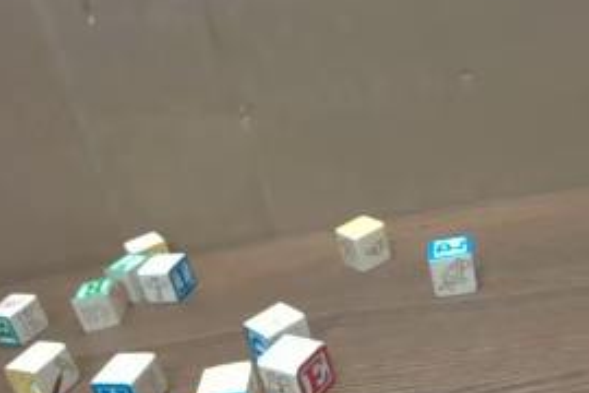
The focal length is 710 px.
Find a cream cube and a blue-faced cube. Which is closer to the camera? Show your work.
Cream cube: at (363, 241), depth ≈ 54.9 cm
Blue-faced cube: at (129, 383), depth ≈ 42.6 cm
Compare the depths: 42.6 < 54.9
Closer: blue-faced cube
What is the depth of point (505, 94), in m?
0.587
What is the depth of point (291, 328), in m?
0.448
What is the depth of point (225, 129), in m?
0.619
